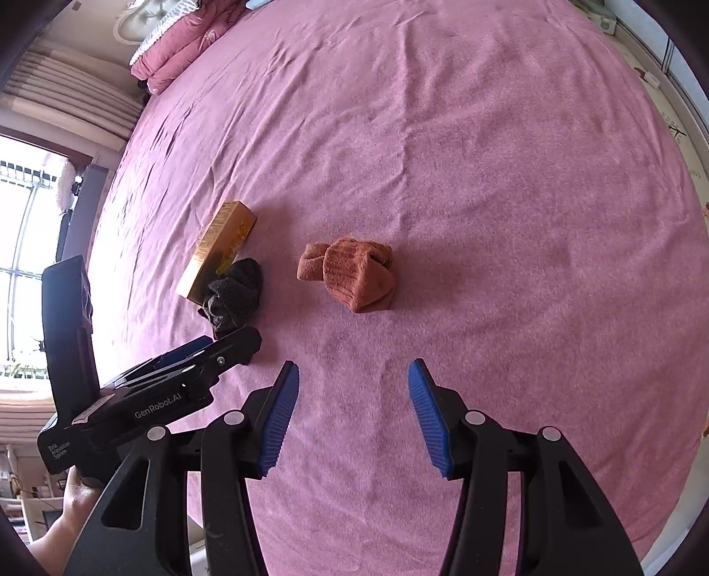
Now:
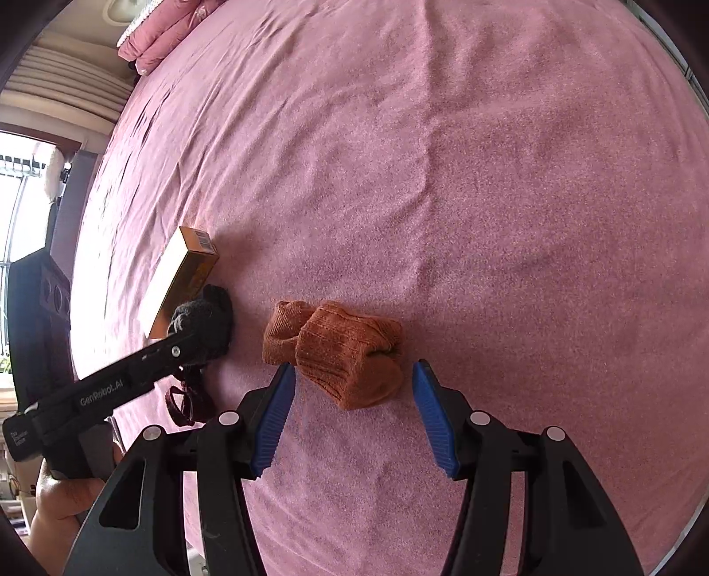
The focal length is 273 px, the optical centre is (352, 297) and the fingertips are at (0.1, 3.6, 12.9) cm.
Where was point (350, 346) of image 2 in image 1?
[359, 252]
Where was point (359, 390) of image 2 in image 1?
[366, 283]
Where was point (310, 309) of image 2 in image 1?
[331, 245]
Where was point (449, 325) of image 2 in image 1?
[423, 251]
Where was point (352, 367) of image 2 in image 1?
[361, 266]
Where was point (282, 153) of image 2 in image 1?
[304, 156]
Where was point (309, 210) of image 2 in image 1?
[326, 192]
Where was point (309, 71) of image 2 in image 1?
[321, 97]
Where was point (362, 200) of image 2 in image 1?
[363, 183]
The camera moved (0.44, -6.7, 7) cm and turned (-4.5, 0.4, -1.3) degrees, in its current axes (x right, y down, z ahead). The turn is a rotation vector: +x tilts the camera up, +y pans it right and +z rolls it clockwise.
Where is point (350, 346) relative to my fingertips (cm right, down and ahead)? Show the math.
Match in image 1: (359, 252)
Lens distortion: small
With the camera's turn undone = (359, 252) rotated by (4.5, -0.4, 1.3) degrees = (358, 230)
Parallax in y = 230 - 346 = -116 px
Pixels from centre = 230 - 297 = -67 px
Depth = (focal length * move down - pixels from centre * move ahead) / parallax = (273 * (-6.7) - (-67) * 7) / (-116) = (-1829.1 - (-469)) / (-116) = -1360.1 / (-116) = 11.7 cm
Right of the camera = (x - centre x) * depth / focal length = (350 - 352) * 11.7 / 273 = -0.1 cm
Down from the camera = (y - centre y) * depth / focal length = (346 - 297) * 11.7 / 273 = 2.1 cm
Offset = (right, down, depth) - fingertips = (-0.1, 2.1, 11.7) - (0.1, 3.6, 12.9) = (-0.2, -1.5, -1.2) cm
Between the fingers? no
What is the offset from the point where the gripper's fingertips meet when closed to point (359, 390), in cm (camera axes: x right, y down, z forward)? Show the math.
Match in image 1: (366, 283)
Lens distortion: small
With the camera's turn undone = (366, 283) rotated by (4.5, -0.4, 1.3) degrees = (365, 262)
Parallax in y = 262 - 390 = -128 px
Pixels from centre = 262 - 297 = -35 px
Depth = (focal length * move down - pixels from centre * move ahead) / parallax = (273 * (-6.7) - (-35) * 7) / (-128) = (-1829.1 - (-245)) / (-128) = -1584.1 / (-128) = 12.4 cm
Right of the camera = (x - centre x) * depth / focal length = (359 - 352) * 12.4 / 273 = 0.3 cm
Down from the camera = (y - centre y) * depth / focal length = (390 - 297) * 12.4 / 273 = 4.2 cm
Offset = (right, down, depth) - fingertips = (0.3, 4.2, 12.4) - (0.1, 3.6, 12.9) = (0.2, 0.6, -0.5) cm
Between the fingers? yes
